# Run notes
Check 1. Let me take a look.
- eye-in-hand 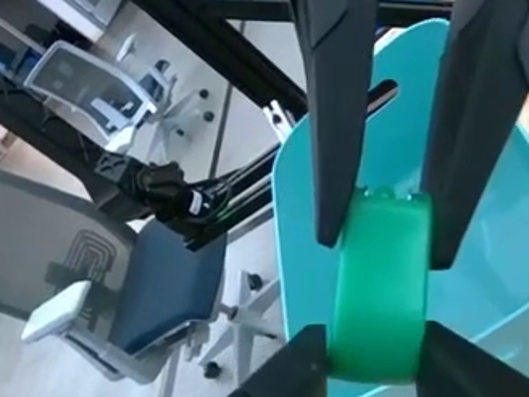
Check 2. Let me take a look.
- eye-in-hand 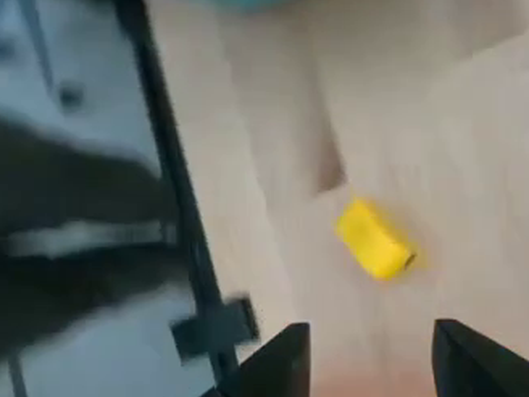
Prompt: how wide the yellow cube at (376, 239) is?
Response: about 2.0 cm

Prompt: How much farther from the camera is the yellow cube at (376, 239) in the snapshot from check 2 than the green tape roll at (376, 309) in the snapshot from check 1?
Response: 12.4 cm

